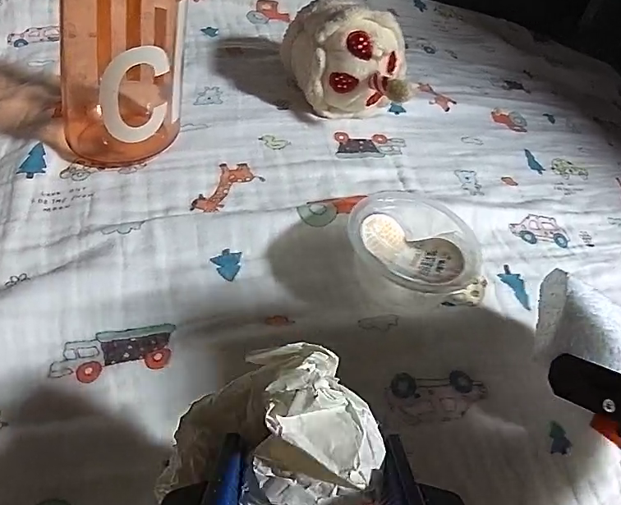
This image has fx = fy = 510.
The camera depth at pixel (335, 236) is 28.0 centimeters.
Measured in 3D, the distance from pixel (306, 168) to pixel (294, 401) is 22.6 centimeters.
Relative to the camera, pixel (294, 401) sits at a depth of 11.0 centimeters.
The Euclidean distance from pixel (60, 183) to pixel (414, 29) measures 43.5 centimeters.
